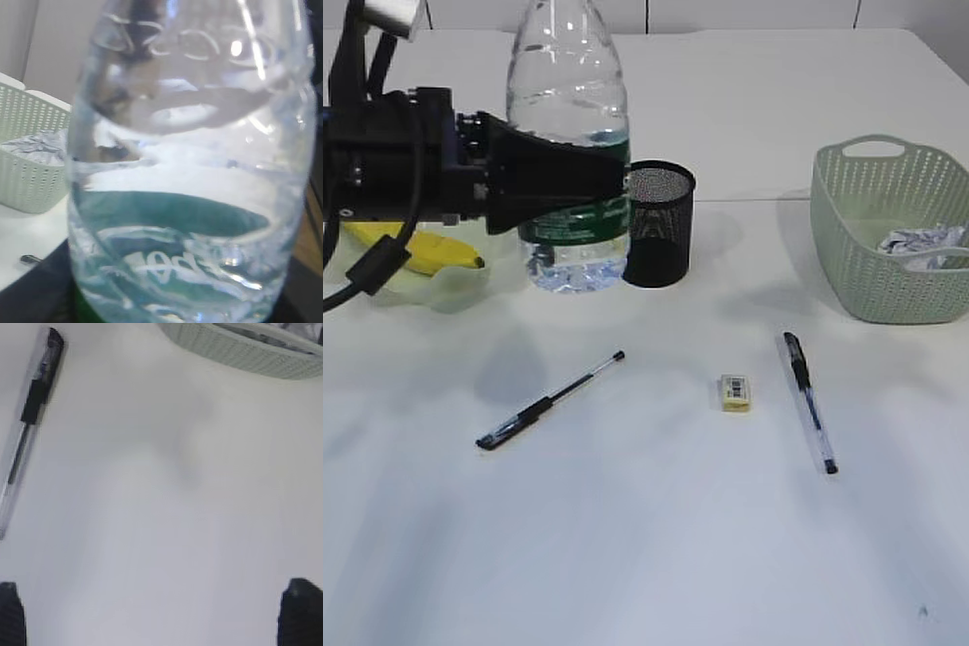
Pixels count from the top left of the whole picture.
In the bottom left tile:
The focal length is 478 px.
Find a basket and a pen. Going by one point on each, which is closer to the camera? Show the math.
Basket: at (229, 336), depth ≈ 26.8 cm
Pen: at (21, 434), depth ≈ 32.7 cm
Depths: 26.8 < 32.7
Closer to the camera: basket
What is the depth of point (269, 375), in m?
0.334
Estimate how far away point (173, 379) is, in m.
0.343
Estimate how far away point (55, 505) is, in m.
0.330
